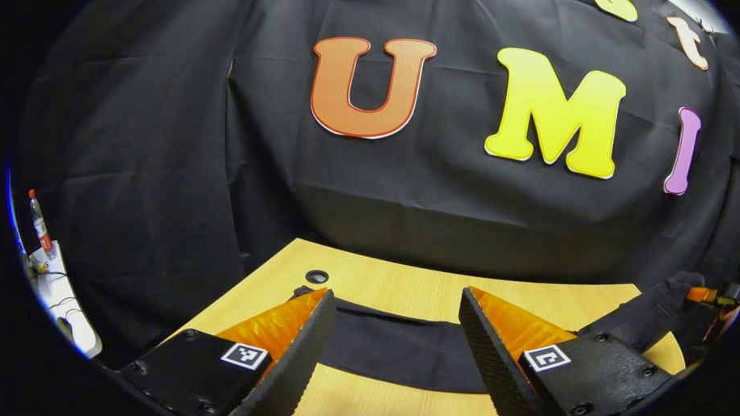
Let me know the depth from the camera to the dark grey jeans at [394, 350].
376 mm
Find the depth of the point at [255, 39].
574 mm
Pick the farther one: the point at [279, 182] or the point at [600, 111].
the point at [279, 182]
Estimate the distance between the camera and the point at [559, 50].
374 mm
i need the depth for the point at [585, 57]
352 mm
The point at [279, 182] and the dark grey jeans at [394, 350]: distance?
586 mm
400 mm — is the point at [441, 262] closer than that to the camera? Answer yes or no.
no
